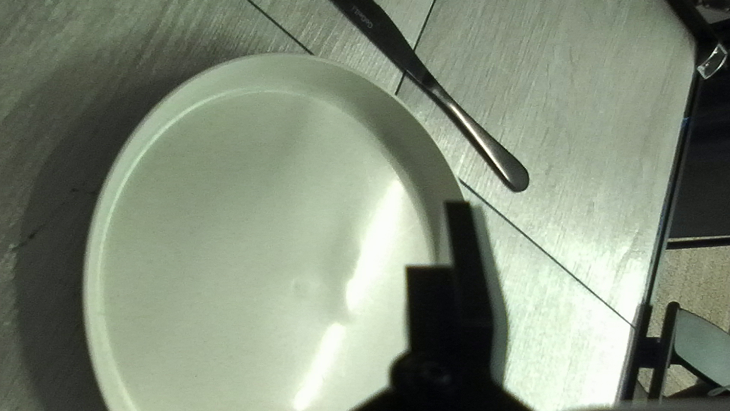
From the lens, the spot at (146, 318) is about 37.7 centimetres away.
The estimated depth of the plate seen at (261, 266) from the camera is 42.1 centimetres.
Along the camera's viewing axis, the spot at (328, 78) is 45.1 centimetres out.
Between the spot at (126, 245) and the spot at (481, 86), the one that lies farther from the camera is the spot at (481, 86).
Behind the spot at (239, 11), at a greater camera distance, sits the spot at (513, 197), by 12.8 centimetres.
In camera coordinates, the spot at (658, 30) has a depth of 73.6 centimetres.
